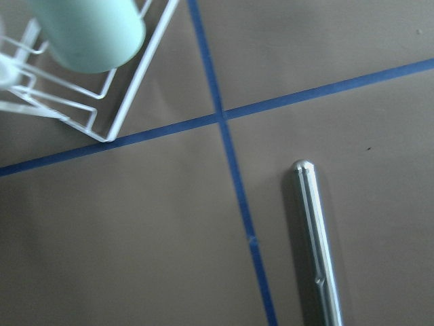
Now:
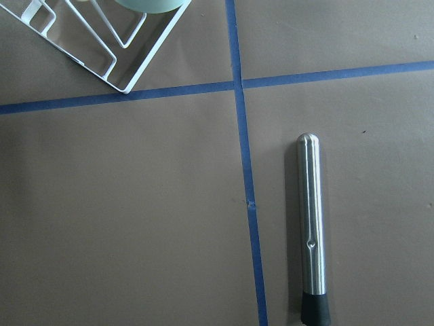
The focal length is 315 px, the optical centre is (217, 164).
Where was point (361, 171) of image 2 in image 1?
[371, 193]
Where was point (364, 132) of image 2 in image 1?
[369, 149]
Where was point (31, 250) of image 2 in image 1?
[45, 302]
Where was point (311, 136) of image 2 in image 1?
[305, 163]
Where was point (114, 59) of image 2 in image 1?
[94, 111]
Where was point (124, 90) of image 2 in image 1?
[107, 139]
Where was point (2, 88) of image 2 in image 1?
[0, 152]
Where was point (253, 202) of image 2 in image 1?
[254, 237]
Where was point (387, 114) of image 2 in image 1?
[394, 125]
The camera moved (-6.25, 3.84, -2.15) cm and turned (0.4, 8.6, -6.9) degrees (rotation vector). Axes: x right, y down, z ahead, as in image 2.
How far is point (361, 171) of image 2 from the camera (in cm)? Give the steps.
In image 1: (371, 193)
Lens distortion: small
Corrected for the turn = (371, 193) rotated by (-0.4, -8.6, 6.9) degrees = (312, 208)
Shift in x = 312 - 361 = -49 px
Pixels from centre = 312 - 217 = 95 px
Depth = (focal length * move right - pixels from centre * move ahead) / shift = (315 * (-6.25) - 95 * (-2.15)) / (-49) = (-1968.75 - (-204.25)) / (-49) = -1764.5 / (-49) = 36.0 cm
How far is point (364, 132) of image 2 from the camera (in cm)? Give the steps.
In image 1: (369, 149)
Lens distortion: small
Corrected for the turn = (369, 149) rotated by (-0.4, -8.6, 6.9) degrees = (315, 167)
Shift in x = 315 - 364 = -49 px
Pixels from centre = 315 - 217 = 98 px
Depth = (focal length * move right - pixels from centre * move ahead) / shift = (315 * (-6.25) - 98 * (-2.15)) / (-49) = (-1968.75 - (-210.7)) / (-49) = -1758.05 / (-49) = 35.9 cm
